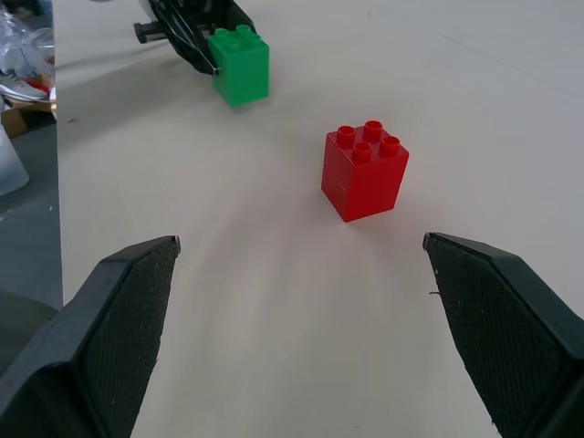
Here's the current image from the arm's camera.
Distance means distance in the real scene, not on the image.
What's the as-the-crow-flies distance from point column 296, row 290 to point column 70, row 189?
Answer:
15 cm.
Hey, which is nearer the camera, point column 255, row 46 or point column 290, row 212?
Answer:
Point column 290, row 212.
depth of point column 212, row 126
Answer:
27 cm.
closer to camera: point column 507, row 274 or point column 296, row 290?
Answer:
Point column 507, row 274.
